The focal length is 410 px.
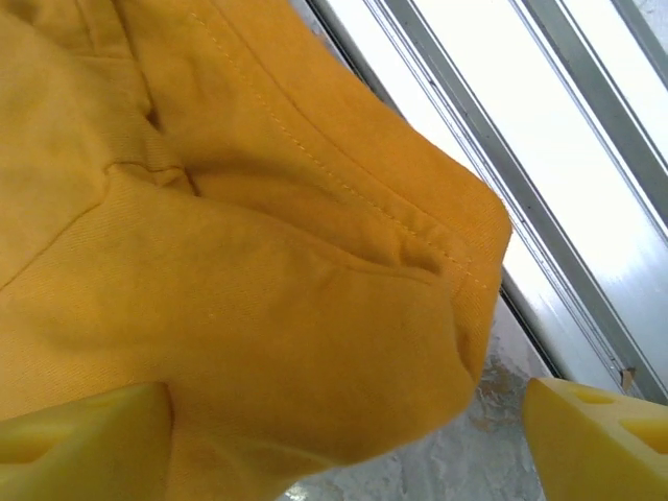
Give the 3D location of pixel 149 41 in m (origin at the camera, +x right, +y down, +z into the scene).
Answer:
(-0.052, -0.058, 0.111)

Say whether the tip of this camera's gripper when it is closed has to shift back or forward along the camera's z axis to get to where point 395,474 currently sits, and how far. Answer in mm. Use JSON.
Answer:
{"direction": "forward", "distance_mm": 28}

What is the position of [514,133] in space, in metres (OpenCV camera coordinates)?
(0.045, -0.031, 0.106)

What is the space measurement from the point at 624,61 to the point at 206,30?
108 millimetres

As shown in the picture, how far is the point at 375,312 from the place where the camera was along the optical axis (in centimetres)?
9.6

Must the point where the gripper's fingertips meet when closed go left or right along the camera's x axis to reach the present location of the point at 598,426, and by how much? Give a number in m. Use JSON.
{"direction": "right", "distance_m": 0.042}

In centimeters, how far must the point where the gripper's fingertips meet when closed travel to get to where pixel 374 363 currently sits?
1.1

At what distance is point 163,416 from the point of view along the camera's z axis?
0.09m

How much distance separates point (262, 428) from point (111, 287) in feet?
0.18

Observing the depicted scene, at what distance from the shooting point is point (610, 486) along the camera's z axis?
0.07 metres

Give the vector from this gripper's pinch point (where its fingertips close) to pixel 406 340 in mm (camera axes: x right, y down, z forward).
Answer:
(14, -15, 1)

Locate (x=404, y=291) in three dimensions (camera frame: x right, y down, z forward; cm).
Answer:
(1.5, 1.0, 9.6)

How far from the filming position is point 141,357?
0.11 m

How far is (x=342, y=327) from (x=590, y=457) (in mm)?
53

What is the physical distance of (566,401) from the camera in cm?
7.7

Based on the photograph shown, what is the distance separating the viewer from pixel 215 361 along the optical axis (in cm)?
10.6

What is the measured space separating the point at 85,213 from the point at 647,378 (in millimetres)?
158

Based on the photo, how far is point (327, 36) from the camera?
10.8 cm

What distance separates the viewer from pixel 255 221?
108 millimetres

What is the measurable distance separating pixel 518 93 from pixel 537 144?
0.046 feet

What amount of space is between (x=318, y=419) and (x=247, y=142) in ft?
0.25

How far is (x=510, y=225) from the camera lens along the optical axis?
4.04 inches
